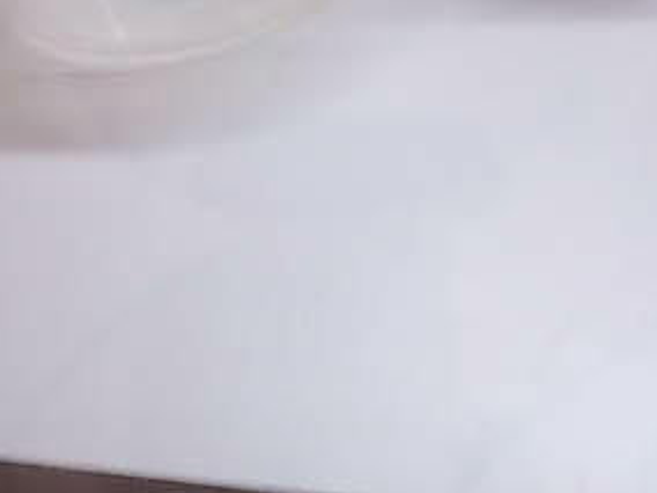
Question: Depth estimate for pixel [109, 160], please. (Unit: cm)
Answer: Roughly 32.5 cm.

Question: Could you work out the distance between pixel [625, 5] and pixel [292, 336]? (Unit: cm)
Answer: roughly 15.4 cm

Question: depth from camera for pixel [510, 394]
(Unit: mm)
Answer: About 227 mm.

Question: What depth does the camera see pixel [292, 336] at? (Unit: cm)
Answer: I'd say 25.5 cm.

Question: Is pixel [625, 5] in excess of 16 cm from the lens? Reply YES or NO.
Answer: YES

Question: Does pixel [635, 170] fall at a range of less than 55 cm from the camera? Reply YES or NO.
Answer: YES

